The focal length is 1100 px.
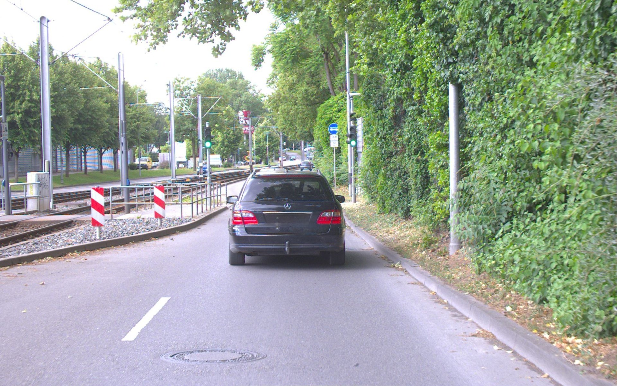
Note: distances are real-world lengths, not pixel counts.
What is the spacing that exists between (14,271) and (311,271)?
4.33 meters

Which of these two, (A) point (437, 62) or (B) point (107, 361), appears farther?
(A) point (437, 62)

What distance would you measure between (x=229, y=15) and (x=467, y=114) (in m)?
11.4

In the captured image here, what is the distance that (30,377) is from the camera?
8053mm

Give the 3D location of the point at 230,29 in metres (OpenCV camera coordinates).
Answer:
(-1.88, -3.91, 27.28)

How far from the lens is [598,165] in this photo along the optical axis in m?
7.15

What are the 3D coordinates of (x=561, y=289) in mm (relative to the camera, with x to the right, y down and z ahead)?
(2304, 895, 9937)

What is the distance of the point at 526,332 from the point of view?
938cm

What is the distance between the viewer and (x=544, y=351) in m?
8.50

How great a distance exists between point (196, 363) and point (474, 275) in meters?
5.62

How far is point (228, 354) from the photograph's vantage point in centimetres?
918

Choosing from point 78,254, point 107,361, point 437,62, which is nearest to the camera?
point 107,361

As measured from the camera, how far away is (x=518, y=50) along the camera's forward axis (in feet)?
38.8

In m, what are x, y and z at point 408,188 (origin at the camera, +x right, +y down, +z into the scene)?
(2.37, -0.01, 25.61)

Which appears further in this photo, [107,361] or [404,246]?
[404,246]

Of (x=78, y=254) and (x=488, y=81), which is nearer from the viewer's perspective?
(x=488, y=81)

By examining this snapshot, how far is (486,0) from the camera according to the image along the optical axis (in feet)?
40.4

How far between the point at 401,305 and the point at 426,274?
256cm

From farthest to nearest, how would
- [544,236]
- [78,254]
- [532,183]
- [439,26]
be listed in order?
1. [78,254]
2. [439,26]
3. [532,183]
4. [544,236]

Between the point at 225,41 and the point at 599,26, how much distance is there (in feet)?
67.7

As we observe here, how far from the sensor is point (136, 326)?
1065 cm

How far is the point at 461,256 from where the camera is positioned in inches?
623

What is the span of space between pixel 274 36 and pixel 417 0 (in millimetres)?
53201
